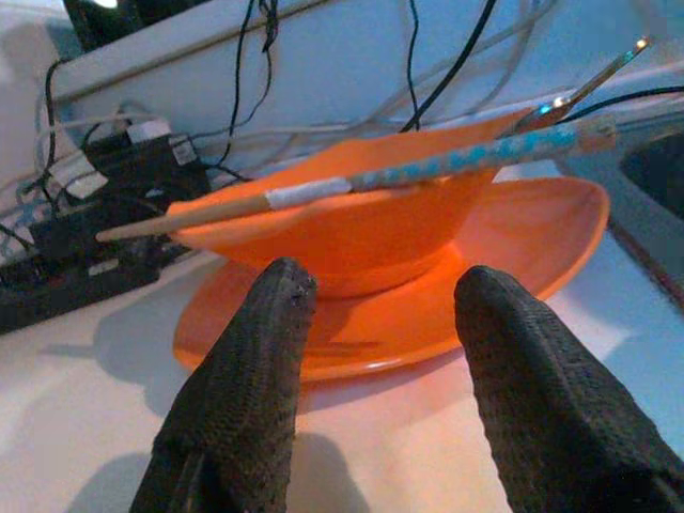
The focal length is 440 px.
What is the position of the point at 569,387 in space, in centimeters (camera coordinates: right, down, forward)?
(3.2, 1.9, 6.1)

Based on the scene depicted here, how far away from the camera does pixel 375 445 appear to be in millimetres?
133

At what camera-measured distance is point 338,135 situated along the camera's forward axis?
533mm

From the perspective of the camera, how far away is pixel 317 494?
123mm

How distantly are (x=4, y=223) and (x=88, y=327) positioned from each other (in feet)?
1.176

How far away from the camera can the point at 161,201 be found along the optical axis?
52.0cm

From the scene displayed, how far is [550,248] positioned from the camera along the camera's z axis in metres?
0.199

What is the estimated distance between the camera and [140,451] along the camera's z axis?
163 mm

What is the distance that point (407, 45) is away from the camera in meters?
0.464

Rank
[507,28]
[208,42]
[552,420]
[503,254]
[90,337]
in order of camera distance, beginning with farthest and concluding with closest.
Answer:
[208,42] > [507,28] > [90,337] > [503,254] > [552,420]

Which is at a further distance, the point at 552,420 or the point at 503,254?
the point at 503,254

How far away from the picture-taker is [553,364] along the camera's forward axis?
0.211 ft

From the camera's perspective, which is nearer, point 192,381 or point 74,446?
point 192,381

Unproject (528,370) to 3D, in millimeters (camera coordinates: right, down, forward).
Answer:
(29, 18, 67)

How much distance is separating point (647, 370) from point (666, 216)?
12.8 cm

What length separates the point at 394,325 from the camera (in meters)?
0.185

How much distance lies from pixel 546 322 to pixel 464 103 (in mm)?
472

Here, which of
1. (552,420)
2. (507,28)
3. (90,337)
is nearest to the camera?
(552,420)

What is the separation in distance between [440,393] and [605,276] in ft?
0.311

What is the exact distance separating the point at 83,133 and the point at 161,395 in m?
0.592

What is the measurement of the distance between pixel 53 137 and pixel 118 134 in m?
0.123

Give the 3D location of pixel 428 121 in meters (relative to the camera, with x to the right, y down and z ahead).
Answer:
(0.100, -0.161, 0.508)

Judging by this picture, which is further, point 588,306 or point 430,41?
point 430,41
